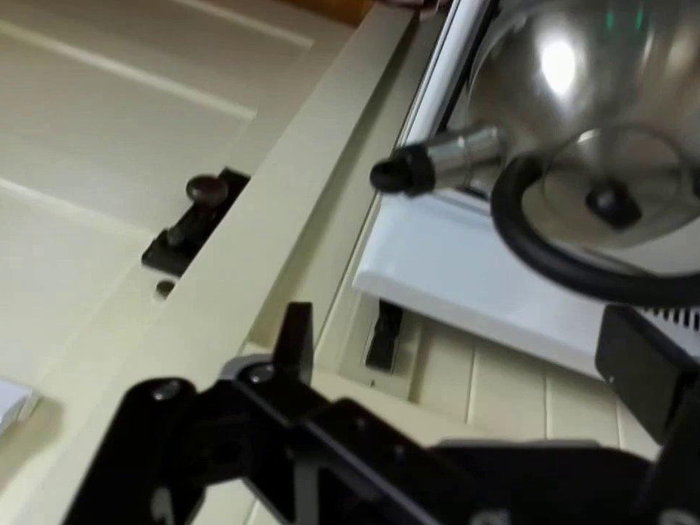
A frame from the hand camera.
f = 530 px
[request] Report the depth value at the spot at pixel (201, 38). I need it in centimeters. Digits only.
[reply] 117.3
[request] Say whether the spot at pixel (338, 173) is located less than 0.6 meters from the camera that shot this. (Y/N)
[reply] N
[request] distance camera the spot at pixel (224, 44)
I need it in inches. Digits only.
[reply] 46.5
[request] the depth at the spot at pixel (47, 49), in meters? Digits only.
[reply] 1.009
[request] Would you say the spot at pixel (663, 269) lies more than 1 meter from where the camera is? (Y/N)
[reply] N
